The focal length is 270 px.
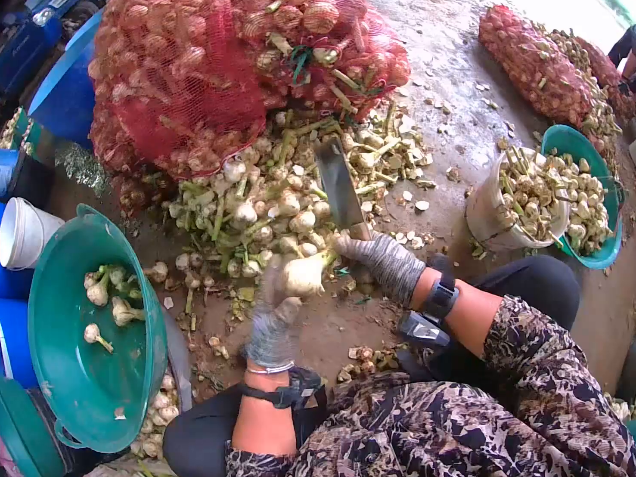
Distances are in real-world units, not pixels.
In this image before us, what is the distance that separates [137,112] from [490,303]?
28.45 inches

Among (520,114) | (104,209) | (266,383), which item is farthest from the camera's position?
(104,209)

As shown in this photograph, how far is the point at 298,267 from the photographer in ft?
1.09

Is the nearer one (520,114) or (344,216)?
(344,216)

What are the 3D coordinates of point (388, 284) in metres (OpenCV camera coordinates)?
(0.090, 0.058, 0.328)

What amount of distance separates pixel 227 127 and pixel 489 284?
0.61 meters

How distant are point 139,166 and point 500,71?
142.8 centimetres

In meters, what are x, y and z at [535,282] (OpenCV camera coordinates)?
(0.339, 0.065, 0.306)

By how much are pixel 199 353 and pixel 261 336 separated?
54.3cm

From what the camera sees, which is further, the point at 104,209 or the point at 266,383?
the point at 104,209

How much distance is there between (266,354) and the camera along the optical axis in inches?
12.35

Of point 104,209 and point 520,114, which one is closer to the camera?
point 520,114

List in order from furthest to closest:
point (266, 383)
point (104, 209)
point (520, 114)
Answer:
point (104, 209) → point (520, 114) → point (266, 383)

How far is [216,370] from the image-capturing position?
2.305 feet

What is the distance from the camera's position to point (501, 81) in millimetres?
804

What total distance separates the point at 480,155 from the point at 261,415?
949 millimetres

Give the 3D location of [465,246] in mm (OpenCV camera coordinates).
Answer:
(449, 22, 717)

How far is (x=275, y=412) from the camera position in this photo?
0.31m

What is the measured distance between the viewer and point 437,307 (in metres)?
0.29

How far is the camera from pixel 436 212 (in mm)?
740

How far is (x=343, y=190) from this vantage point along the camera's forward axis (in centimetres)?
37.1

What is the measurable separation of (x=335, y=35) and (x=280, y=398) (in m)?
0.62

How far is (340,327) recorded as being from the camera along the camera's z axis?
0.70 metres
